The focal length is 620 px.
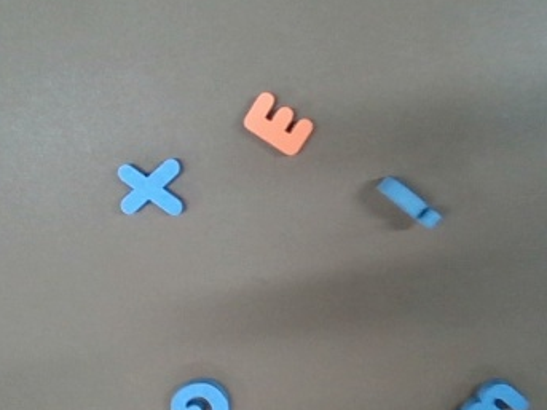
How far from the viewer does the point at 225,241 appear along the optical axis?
1.086 ft

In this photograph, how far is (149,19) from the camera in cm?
31.8

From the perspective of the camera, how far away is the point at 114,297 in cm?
33.2

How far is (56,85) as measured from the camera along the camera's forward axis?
1.048 feet

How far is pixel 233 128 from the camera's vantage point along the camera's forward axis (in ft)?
1.07

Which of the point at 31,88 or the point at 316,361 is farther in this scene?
the point at 316,361

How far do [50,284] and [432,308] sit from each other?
0.689 feet

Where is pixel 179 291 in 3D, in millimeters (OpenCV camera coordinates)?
(-51, 47, 333)

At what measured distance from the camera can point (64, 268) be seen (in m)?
0.33

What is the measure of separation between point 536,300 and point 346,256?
0.11 meters

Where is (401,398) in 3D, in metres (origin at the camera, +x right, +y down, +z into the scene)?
(0.072, 0.110, 0.344)

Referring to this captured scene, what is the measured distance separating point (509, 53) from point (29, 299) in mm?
283

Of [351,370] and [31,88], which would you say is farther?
[351,370]

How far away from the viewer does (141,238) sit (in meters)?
0.33

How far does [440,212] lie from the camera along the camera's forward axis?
0.33 meters

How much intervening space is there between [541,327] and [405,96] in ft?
0.49

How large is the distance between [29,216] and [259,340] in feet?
0.46

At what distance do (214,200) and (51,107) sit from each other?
96 mm

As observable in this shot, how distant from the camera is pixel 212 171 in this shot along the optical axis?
327 mm

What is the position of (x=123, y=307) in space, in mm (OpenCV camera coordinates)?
(-83, 56, 333)
